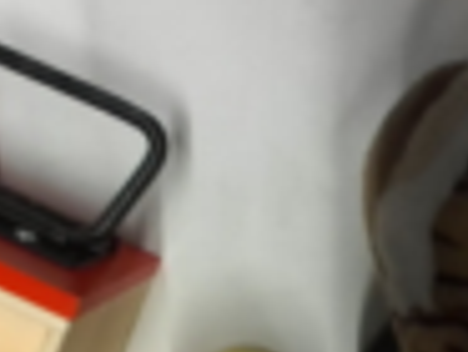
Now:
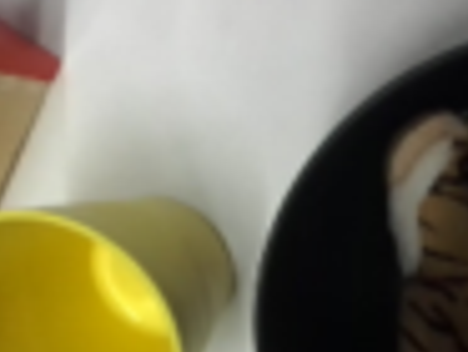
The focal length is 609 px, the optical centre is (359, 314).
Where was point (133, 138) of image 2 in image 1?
[219, 306]
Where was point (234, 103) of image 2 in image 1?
[293, 273]
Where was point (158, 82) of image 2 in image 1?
[235, 265]
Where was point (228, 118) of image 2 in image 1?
[290, 284]
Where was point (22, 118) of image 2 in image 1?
[137, 305]
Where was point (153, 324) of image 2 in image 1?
out of view
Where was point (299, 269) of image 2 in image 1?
out of view
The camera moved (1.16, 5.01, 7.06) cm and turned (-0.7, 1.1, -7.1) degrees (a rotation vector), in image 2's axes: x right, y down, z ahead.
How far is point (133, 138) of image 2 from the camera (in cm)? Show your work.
Match in image 1: (219, 306)
Lens distortion: small
Corrected for the turn = (219, 306) rotated by (0.7, -1.1, 7.1) degrees = (209, 280)
Parallax in y = 280 - 138 = 142 px
Pixels from centre = 280 - 314 = -34 px
Depth = (focal length * move down - pixels from centre * move ahead) / parallax = (609 * 5.01 - (-34) * 7.06) / 142 = (3051.09 - (-240.04)) / 142 = 3291.13 / 142 = 23.2 cm
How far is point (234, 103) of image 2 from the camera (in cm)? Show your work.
Match in image 1: (293, 273)
Lens distortion: small
Corrected for the turn = (293, 273) rotated by (0.7, -1.1, 7.1) degrees = (287, 257)
Parallax in y = 257 - 103 = 154 px
Pixels from centre = 257 - 314 = -57 px
Depth = (focal length * move down - pixels from centre * move ahead) / parallax = (609 * 5.01 - (-57) * 7.06) / 154 = (3051.09 - (-402.42)) / 154 = 3453.51 / 154 = 22.4 cm
